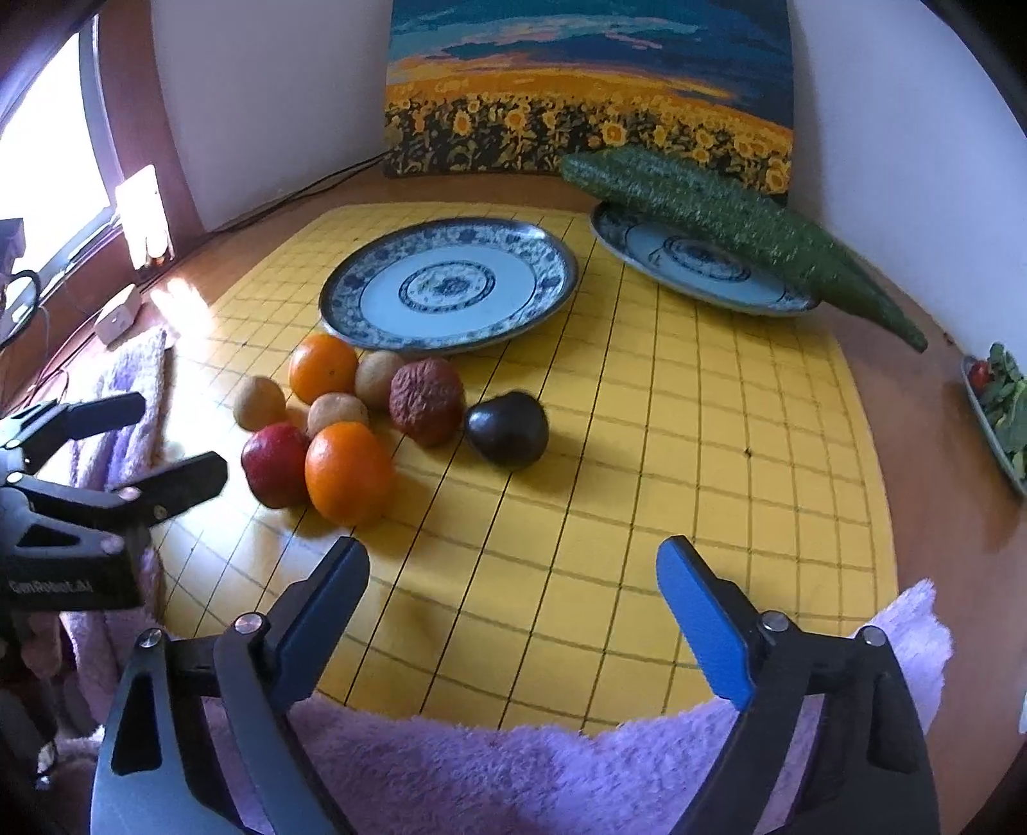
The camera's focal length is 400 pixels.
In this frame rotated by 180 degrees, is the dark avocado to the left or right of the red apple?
Left.
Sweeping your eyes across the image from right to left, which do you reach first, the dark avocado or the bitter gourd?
The bitter gourd.
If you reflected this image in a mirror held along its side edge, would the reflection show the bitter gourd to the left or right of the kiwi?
Left.
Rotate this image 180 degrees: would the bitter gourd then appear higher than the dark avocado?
No.
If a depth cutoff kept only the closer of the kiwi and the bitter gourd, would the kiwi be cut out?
No.
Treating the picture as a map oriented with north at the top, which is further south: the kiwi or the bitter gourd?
The kiwi.
